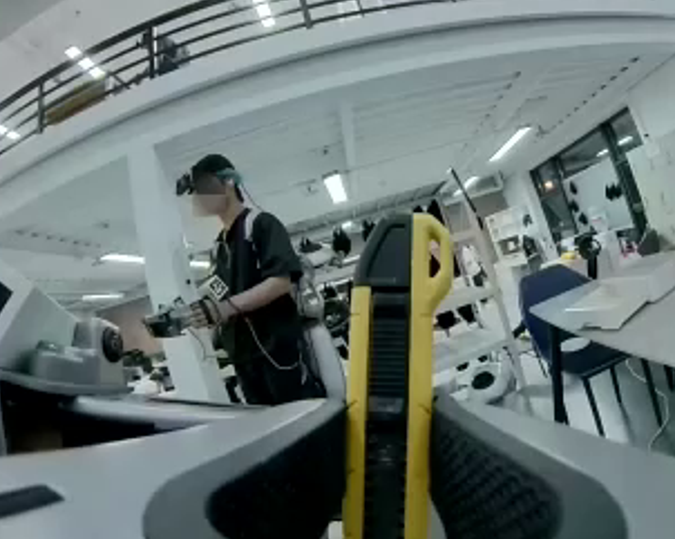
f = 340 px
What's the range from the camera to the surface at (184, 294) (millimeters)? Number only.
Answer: 2244
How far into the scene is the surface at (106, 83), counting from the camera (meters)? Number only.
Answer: 2.604
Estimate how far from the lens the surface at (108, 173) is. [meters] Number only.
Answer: 2.395
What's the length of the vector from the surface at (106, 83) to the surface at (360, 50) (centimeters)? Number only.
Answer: 236.2
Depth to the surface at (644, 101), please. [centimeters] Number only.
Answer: 292.4
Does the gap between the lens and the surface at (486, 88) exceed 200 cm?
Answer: Yes
